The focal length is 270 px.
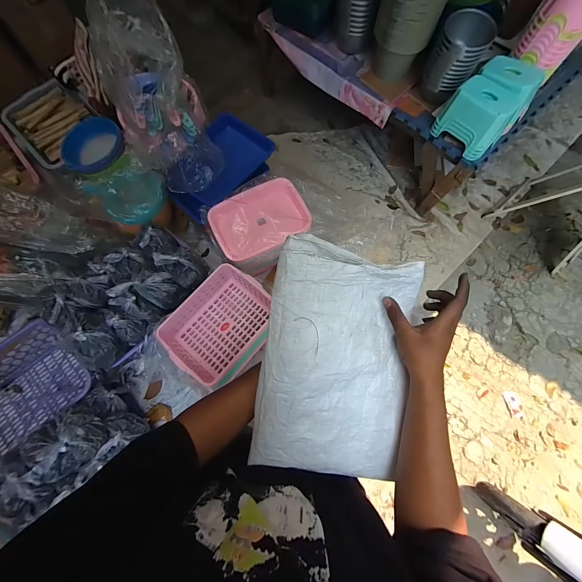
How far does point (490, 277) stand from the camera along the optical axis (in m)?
1.455

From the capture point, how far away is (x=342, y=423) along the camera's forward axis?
404mm

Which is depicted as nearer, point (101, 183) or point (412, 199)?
point (101, 183)

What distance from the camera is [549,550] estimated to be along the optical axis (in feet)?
2.866

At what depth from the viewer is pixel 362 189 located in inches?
62.60

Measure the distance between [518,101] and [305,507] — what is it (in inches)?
58.39

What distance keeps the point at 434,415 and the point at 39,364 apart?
46.48 inches

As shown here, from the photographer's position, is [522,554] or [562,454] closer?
[522,554]

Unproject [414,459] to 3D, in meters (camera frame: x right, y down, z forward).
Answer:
(0.175, 0.239, 0.376)

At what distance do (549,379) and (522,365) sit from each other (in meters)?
0.142

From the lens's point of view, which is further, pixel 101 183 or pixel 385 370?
pixel 101 183

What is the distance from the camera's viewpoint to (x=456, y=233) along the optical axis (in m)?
1.517

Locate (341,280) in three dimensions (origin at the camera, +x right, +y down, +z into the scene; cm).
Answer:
(7.6, -1.5, 40.0)

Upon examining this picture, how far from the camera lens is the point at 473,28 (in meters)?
0.983

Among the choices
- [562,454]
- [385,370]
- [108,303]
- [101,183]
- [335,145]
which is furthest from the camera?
[335,145]

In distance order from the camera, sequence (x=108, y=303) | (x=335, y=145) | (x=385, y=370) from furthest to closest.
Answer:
(x=335, y=145) > (x=108, y=303) > (x=385, y=370)

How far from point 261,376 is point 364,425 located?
179 millimetres

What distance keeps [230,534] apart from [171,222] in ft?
3.332

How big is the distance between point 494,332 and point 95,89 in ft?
6.716

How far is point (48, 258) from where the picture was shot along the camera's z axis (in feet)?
2.826

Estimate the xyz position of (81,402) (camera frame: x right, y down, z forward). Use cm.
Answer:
(-59.9, 31.9, 75.7)

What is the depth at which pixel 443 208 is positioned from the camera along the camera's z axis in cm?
156.9

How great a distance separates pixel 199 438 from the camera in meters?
0.370
